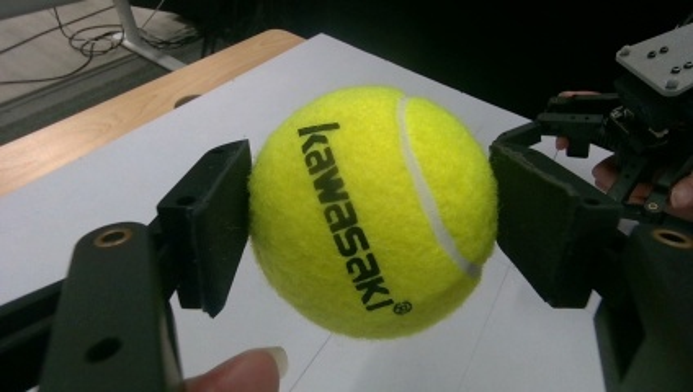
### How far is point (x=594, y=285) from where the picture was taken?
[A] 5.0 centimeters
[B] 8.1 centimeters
B

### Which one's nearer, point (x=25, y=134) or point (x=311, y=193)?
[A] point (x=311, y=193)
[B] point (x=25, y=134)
A

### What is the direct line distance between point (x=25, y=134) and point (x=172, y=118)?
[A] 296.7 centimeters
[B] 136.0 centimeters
B

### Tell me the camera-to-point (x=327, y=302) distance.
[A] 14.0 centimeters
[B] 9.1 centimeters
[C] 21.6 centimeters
B

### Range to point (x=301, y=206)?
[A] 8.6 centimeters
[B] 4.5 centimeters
A

